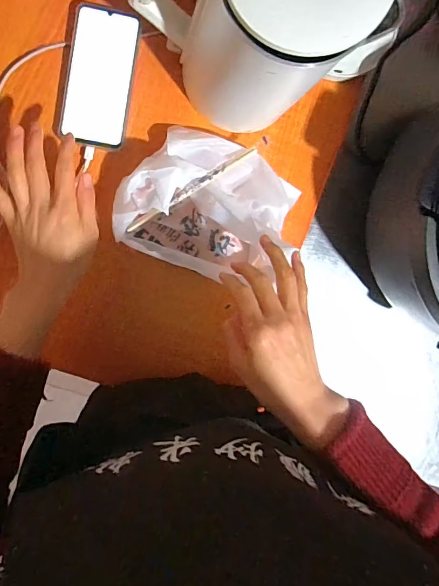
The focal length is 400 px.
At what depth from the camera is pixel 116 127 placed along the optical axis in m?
0.469

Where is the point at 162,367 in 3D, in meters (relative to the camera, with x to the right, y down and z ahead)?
(-0.078, 0.094, 0.558)

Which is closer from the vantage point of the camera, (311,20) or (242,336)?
(311,20)

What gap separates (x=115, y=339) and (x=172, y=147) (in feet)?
0.860

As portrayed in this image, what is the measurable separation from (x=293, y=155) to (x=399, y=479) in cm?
37.8

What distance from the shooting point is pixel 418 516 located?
357mm

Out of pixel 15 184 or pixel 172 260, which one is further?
pixel 172 260

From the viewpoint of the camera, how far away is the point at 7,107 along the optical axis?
457 mm

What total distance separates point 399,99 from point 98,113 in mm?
482

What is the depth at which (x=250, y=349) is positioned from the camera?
14.75 inches

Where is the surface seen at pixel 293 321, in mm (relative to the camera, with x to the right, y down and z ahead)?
(67, 23, 380)

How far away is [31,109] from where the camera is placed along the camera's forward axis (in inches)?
18.18

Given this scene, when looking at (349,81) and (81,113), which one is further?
(349,81)

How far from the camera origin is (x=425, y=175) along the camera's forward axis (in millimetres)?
418

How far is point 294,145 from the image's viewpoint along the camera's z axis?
52.3cm

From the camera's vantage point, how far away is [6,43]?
1.466 ft

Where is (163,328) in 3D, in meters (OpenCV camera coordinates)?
(-0.076, 0.043, 0.551)

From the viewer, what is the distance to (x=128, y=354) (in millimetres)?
552

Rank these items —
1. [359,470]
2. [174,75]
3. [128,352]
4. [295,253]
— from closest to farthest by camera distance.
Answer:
[359,470]
[295,253]
[174,75]
[128,352]

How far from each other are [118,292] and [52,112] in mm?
244

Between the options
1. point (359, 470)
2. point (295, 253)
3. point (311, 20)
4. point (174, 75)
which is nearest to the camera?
point (311, 20)

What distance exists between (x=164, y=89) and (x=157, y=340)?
332mm

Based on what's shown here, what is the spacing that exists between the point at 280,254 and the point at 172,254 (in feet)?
0.518
